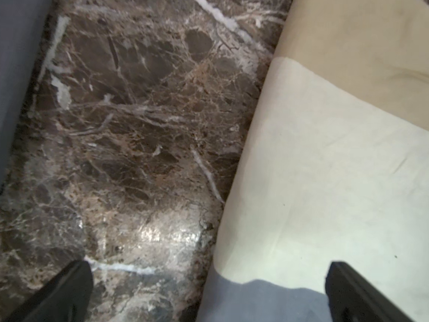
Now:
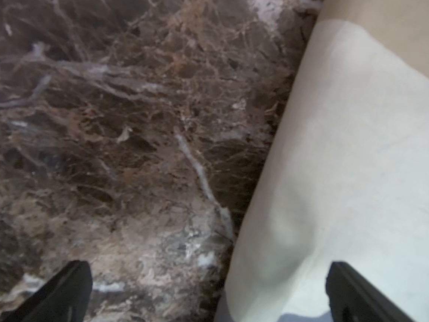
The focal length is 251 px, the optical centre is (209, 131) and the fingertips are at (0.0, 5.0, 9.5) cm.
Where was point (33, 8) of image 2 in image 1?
[106, 74]
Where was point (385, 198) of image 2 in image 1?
[335, 186]
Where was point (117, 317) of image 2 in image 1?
[149, 298]
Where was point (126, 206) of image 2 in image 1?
[157, 203]
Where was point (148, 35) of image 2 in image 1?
[173, 86]
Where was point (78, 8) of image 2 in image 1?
[131, 73]
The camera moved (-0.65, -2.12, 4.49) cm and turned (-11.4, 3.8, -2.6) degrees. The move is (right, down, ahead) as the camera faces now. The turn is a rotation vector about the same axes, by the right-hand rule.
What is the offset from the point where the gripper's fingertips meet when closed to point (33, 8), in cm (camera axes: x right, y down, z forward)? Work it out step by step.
In image 1: (106, 74)
Lens distortion: small
Without the rotation = (106, 74) rotated by (11.4, -3.8, 2.6) degrees = (82, 10)
Shift in x = 82 − 33 = 49 px
Pixels from centre = 82 − 209 = -127 px
Depth = (focal length × move right − pixels from centre × move ahead) / shift = (251 × (-0.65) − (-127) × 4.49) / 49 = (-163.15 − (-570.23)) / 49 = 407.08 / 49 = 8.3 cm
Right of the camera ≈ -5.8 cm
Down from the camera ≈ -3.8 cm
From the fingertips = (right, down, depth) − fingertips = (-5.8, -3.8, 8.3) − (0.0, 5.0, 9.5) = (-5.8, -8.8, -1.2) cm
Between the fingers? no
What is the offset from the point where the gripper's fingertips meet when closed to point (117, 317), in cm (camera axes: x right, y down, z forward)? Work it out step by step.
In image 1: (149, 298)
Lens distortion: small
Without the rotation = (149, 298) rotated by (11.4, -3.8, 2.6) degrees = (132, 233)
Shift in y = 233 − 317 = -84 px
Pixels from centre = 233 − 131 = 102 px
Depth = (focal length × move down − pixels from centre × move ahead) / shift = (251 × (-2.12) − 102 × 4.49) / (-84) = (-532.12 − 457.98) / (-84) = -990.1 / (-84) = 11.8 cm
Right of the camera ≈ -4.3 cm
Down from the camera ≈ 8.2 cm
From the fingertips = (right, down, depth) − fingertips = (-4.3, 8.2, 11.8) − (0.0, 5.0, 9.5) = (-4.3, 3.2, 2.3) cm
Between the fingers? no
